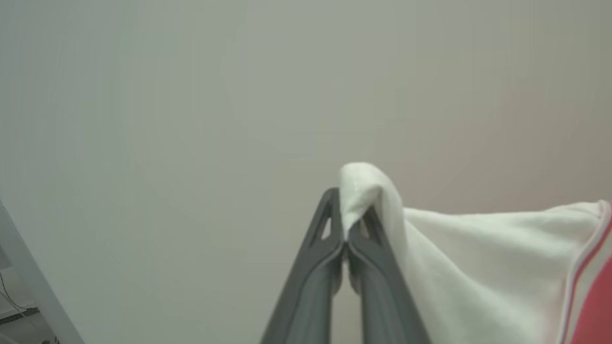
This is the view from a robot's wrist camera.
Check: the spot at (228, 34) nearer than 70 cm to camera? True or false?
true

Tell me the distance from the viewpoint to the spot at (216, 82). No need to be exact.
32 cm

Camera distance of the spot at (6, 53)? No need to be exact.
29 cm

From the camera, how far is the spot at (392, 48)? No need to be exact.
32 cm

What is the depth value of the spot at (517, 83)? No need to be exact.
33 cm

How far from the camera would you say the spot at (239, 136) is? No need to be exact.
33 cm

